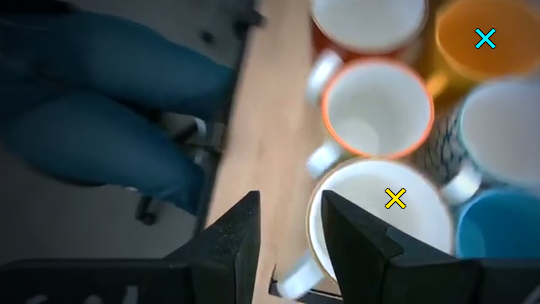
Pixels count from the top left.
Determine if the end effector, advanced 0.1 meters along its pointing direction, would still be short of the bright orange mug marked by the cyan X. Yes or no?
Yes

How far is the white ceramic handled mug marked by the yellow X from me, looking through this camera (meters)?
0.191 meters

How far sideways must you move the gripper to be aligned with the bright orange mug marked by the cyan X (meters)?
0.194 meters right

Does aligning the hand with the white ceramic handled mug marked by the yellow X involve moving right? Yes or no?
Yes

